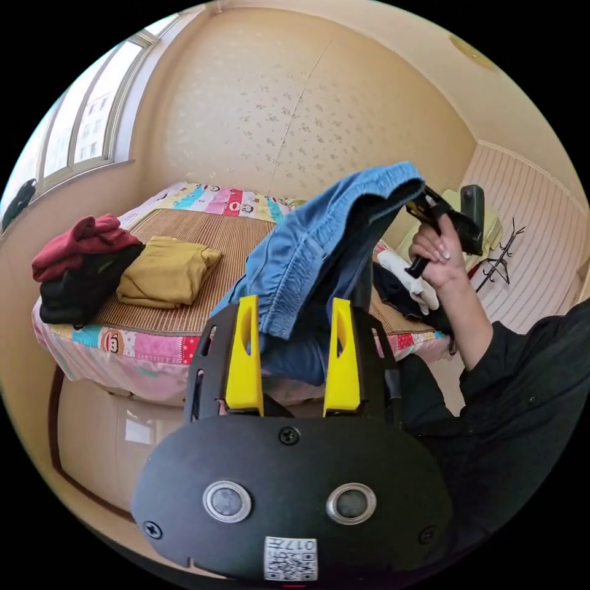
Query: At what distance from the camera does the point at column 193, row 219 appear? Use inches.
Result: 27
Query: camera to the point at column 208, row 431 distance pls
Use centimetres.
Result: 4
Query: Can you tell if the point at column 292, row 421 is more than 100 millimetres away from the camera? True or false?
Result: False.
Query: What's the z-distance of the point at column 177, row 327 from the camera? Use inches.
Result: 13
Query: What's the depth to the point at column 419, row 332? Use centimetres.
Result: 59
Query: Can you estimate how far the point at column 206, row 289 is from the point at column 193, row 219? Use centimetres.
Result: 52
